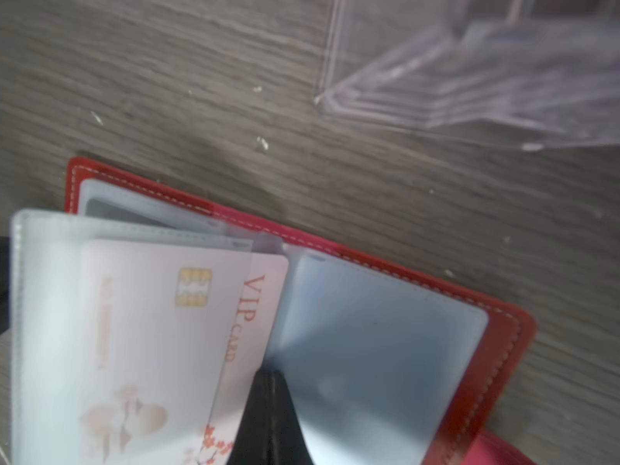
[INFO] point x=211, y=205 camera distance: 8.6 cm
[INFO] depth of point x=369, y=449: 9.5 cm
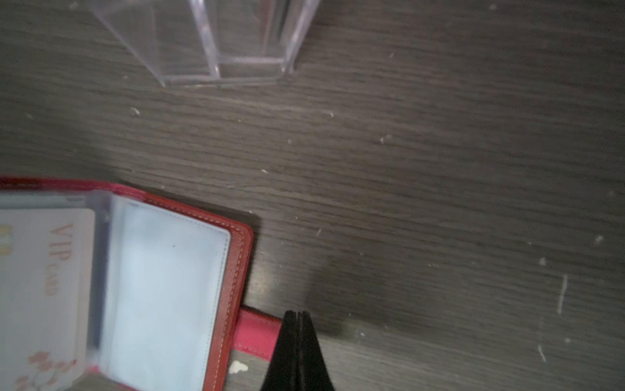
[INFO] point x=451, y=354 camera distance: 10.1 cm
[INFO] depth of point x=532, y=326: 9.5 cm
